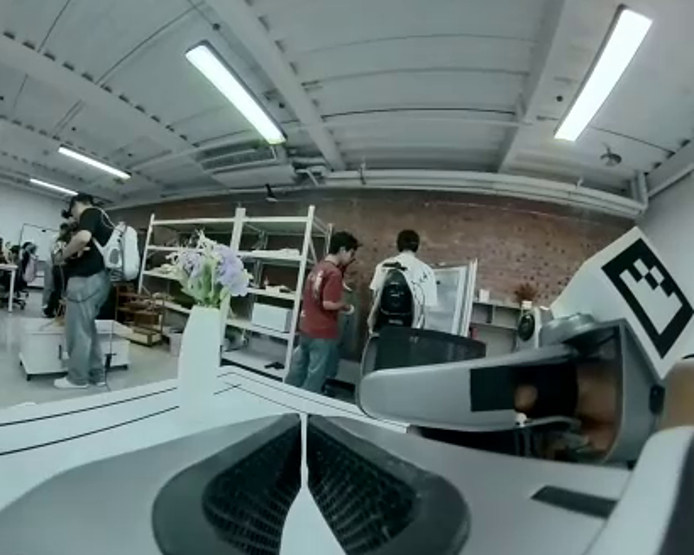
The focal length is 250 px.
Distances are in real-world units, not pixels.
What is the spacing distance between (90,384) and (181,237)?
2.750 m

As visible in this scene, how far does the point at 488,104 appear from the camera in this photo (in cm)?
191.4

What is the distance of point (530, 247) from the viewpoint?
266.7 cm

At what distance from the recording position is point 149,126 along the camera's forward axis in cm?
229.9

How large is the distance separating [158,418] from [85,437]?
0.136 m

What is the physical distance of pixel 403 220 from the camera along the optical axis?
3.059 meters

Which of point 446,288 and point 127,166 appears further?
point 127,166

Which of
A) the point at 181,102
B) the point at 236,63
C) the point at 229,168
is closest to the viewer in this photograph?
the point at 236,63

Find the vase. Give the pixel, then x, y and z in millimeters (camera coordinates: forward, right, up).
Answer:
(198, 354), at (353, -233, -124)

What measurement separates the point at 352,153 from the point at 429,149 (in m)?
0.910

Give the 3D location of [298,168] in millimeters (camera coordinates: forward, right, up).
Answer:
(2997, -565, 1360)

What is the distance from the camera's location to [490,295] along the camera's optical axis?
270.4 centimetres

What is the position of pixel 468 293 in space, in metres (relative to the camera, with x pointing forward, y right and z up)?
(1.863, 0.899, -0.114)

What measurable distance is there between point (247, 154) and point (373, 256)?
200.1cm

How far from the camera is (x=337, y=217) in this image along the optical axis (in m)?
3.260

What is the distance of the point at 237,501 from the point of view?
7.0cm

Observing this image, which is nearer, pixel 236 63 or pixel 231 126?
pixel 236 63

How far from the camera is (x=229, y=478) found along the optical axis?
0.229ft
